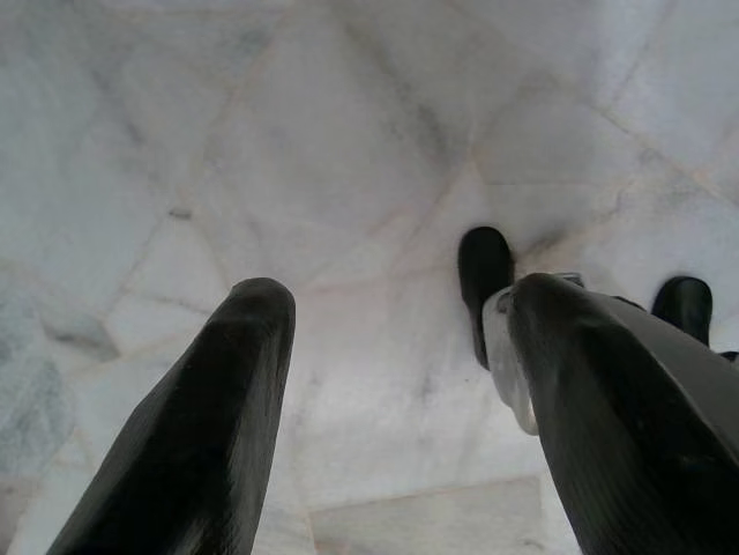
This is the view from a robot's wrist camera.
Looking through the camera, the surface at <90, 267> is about 0.675 metres away.
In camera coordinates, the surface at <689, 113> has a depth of 0.601 metres.
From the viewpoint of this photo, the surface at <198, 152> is 0.644 metres away.
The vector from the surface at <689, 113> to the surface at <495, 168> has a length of 0.255 metres.
